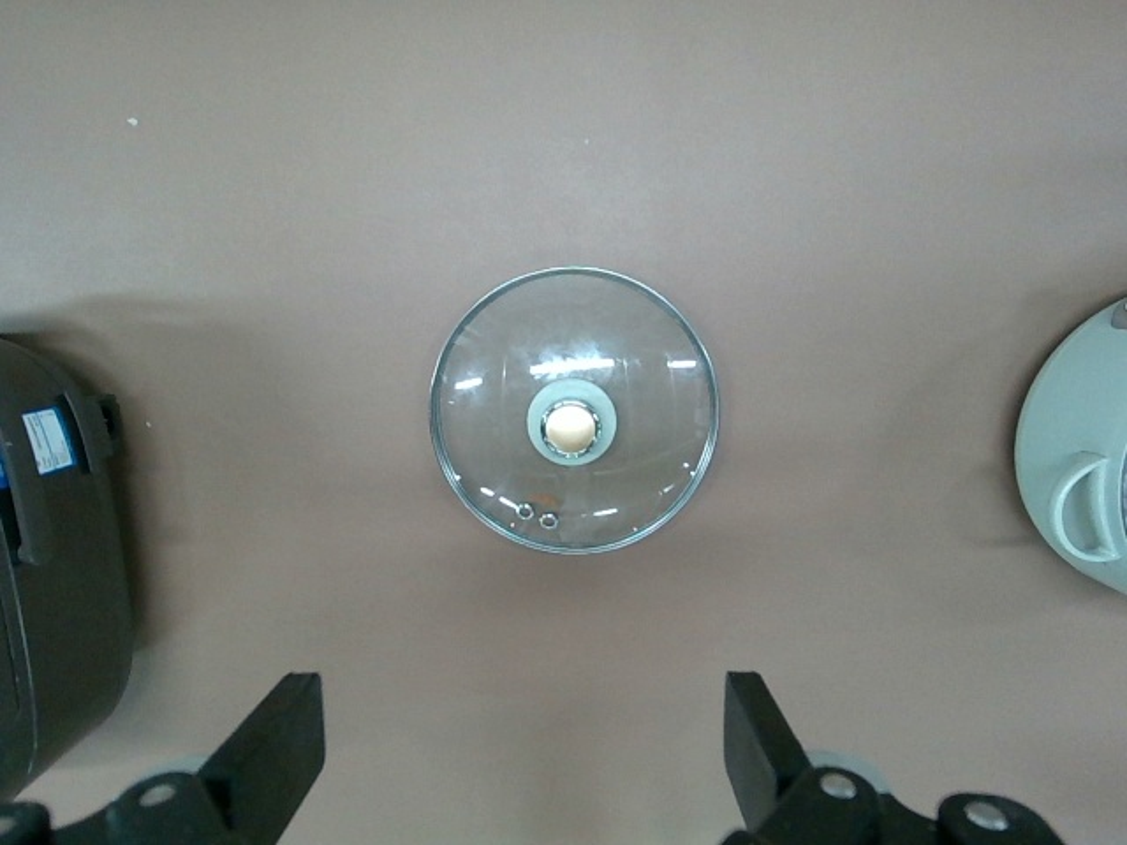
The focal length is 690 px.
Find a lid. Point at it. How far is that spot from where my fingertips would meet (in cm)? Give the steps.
Where the fingertips would meet: pixel (526, 688), depth ≈ 16.4 cm
Lid: pixel (576, 405), depth ≈ 52.3 cm
Ahead = object depth − fingertip depth = 52.3 − 16.4 = 35.9 cm
Right of the fingertips ≈ 1.6 cm
Down from the fingertips ≈ -8.1 cm
Total distance = √(ahead² + right² + down²) = √(35.9² + 1.6² + (-8.1)²) = 36.8 cm
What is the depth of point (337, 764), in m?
0.624
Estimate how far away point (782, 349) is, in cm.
54.9
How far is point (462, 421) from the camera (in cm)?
56.6
